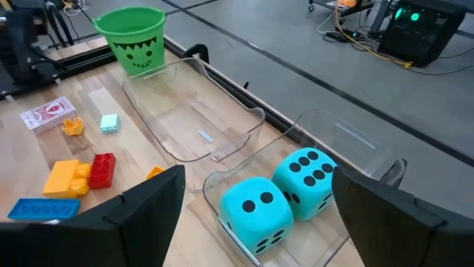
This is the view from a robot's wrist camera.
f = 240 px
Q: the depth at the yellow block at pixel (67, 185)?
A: approx. 39.0 cm
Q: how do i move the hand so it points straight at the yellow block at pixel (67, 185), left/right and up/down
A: left by 29.0 cm, down by 16.0 cm
